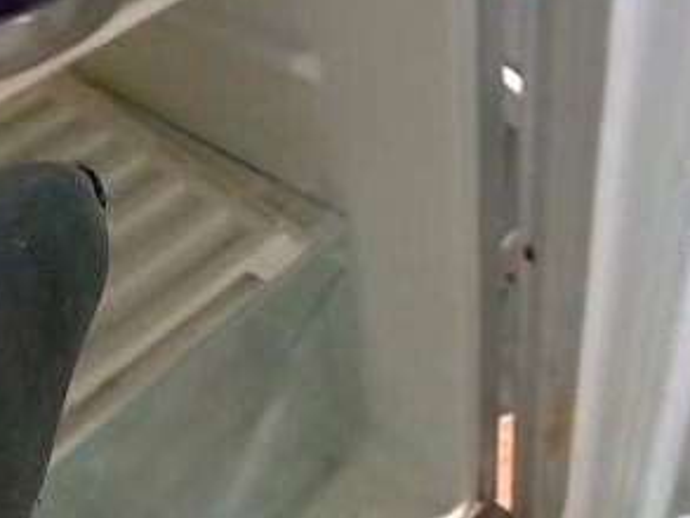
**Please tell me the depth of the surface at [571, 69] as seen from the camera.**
Roughly 38 centimeters from the viewpoint.

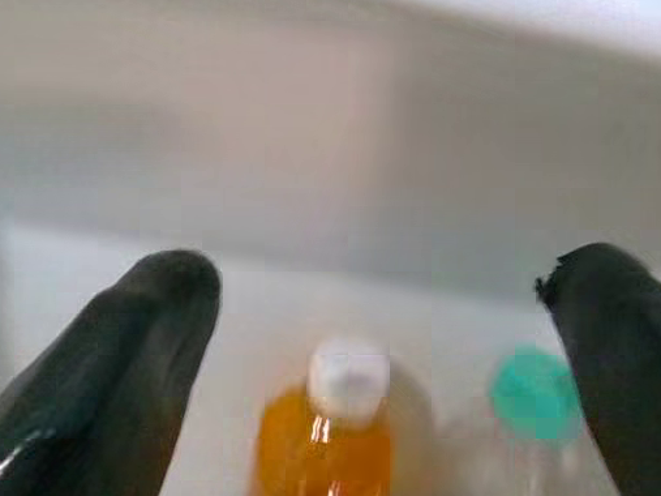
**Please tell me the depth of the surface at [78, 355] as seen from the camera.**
Roughly 6 centimeters from the viewpoint.

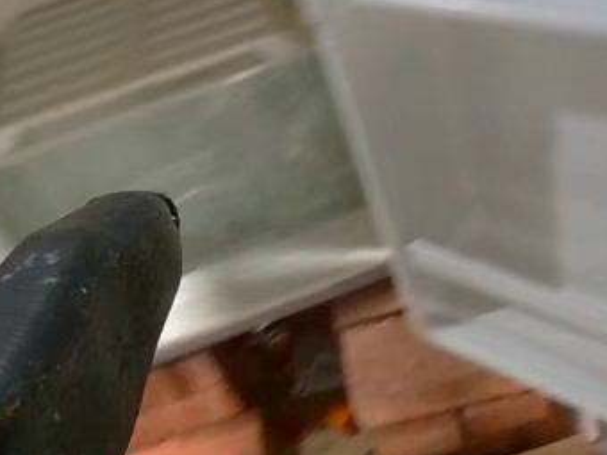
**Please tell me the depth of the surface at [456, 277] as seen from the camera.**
Roughly 56 centimeters from the viewpoint.

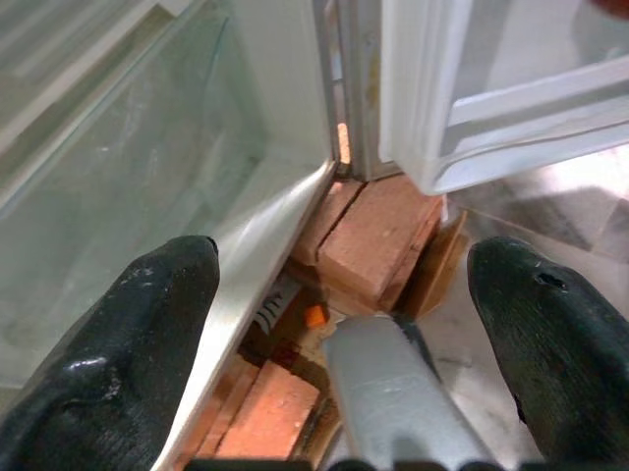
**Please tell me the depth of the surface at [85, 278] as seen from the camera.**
Roughly 33 centimeters from the viewpoint.

